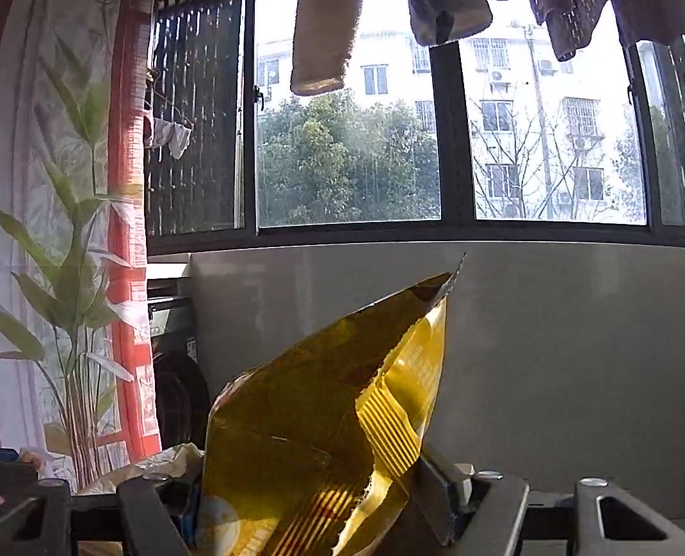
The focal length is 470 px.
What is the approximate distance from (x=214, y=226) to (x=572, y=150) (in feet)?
4.415

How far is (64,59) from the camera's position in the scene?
69.0cm

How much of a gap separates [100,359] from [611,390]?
1444mm

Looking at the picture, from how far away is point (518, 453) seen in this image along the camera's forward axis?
4.607 ft

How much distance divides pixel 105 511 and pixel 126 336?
0.859m

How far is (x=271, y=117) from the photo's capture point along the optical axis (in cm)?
171.1

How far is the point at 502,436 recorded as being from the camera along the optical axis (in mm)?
1414

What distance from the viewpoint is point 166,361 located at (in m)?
1.350

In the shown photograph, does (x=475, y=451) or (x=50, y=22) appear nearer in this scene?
(x=50, y=22)

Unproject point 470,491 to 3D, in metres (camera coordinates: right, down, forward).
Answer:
(0.028, 0.045, 0.094)

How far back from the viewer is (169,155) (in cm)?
177.2

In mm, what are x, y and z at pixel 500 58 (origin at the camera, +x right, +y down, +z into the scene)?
(577, -816, 1560)

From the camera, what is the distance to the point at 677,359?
1295 mm

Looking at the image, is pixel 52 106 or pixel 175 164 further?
pixel 175 164

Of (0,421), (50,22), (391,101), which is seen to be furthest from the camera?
(391,101)

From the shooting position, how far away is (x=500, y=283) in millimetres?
1424

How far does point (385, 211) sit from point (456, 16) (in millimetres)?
881

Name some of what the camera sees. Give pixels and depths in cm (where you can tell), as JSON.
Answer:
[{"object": "leafy plant", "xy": [80, 272], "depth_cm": 74.2}, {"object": "window", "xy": [451, 105]}]
